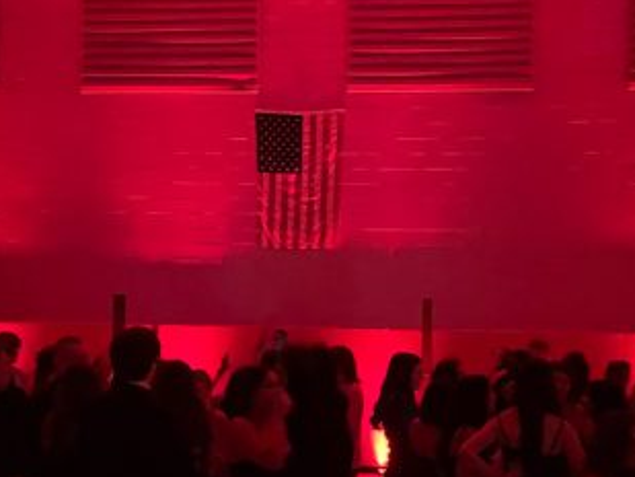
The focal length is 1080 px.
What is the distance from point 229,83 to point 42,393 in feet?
22.5

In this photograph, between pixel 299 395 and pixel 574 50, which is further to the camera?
pixel 574 50

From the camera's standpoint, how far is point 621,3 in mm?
11241

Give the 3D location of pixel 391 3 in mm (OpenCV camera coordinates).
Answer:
(782, -2455, 11564)

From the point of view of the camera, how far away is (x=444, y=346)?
1092 centimetres

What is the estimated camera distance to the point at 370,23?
11.6 meters

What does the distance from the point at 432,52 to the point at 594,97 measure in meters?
1.75

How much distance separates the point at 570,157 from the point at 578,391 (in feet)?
16.1

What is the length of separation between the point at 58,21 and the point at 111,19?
1.99 ft

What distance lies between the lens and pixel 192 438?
4.16 meters

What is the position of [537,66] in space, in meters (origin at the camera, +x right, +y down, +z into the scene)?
(2.28, -1.78, 11.31)

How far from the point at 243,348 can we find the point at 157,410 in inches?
288

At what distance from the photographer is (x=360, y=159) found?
1150 centimetres

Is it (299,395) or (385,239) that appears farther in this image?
(385,239)

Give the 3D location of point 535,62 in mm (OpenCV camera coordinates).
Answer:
(2264, -1819, 11319)

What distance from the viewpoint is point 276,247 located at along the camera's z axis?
1141 cm

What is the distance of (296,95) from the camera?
11700 mm

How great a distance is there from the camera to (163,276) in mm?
11536

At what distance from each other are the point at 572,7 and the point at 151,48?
4472mm

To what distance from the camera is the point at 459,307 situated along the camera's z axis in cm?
1108
